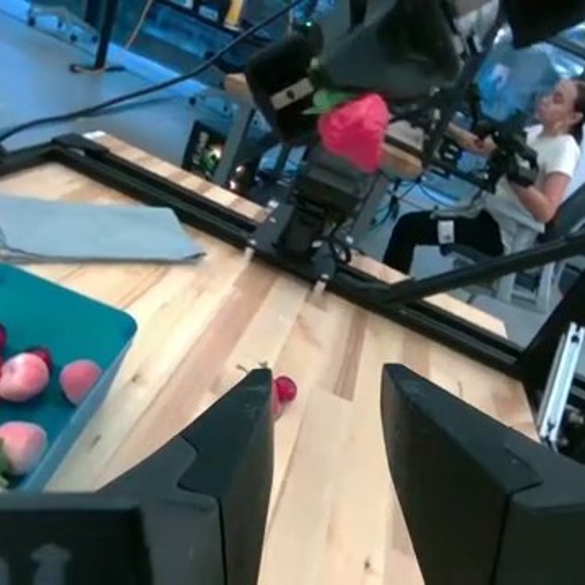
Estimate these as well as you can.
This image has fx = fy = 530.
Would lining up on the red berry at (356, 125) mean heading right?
Yes
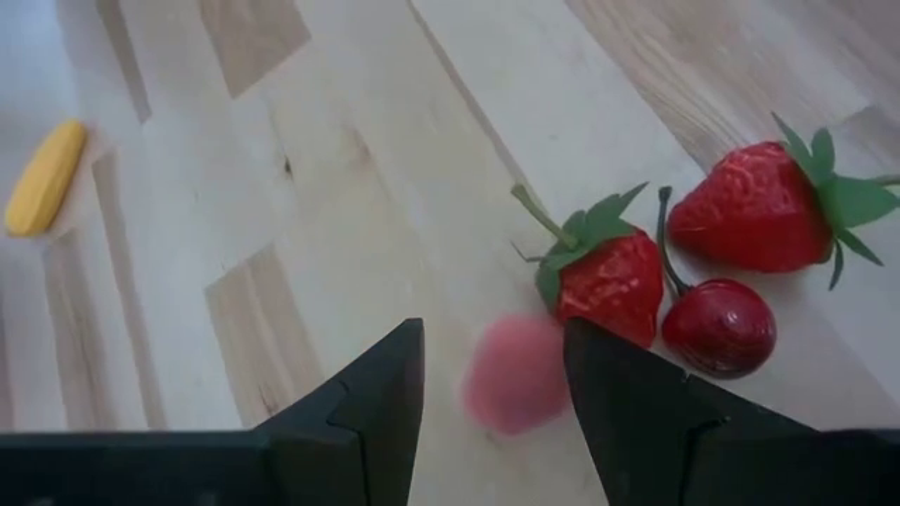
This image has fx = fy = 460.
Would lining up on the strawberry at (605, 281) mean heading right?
Yes
